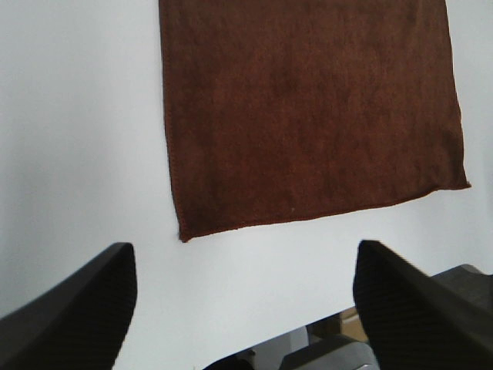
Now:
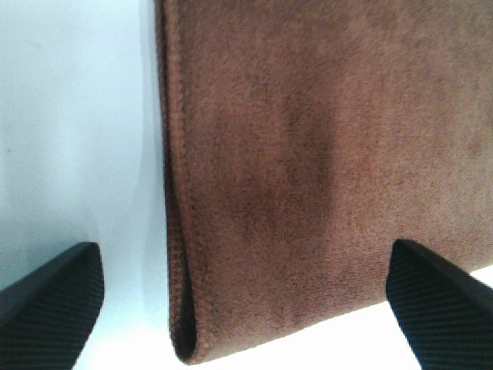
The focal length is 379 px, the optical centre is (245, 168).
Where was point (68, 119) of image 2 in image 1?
out of view
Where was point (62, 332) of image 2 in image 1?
on the gripper
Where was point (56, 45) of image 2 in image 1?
out of view
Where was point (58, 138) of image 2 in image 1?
out of view
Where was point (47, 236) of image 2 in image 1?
out of view
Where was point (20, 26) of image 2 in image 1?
out of view
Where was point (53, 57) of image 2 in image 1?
out of view
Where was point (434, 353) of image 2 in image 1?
on the gripper
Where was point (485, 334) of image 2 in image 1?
on the gripper
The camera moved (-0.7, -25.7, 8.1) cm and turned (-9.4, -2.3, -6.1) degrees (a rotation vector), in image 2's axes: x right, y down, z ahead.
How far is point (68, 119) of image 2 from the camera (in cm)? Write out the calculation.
Match in image 1: out of view, so can't triangulate
Depth ≈ 11.4 cm
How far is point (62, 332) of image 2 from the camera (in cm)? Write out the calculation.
Match in image 1: it moves with the camera, so can't triangulate
Depth ≈ 9.7 cm
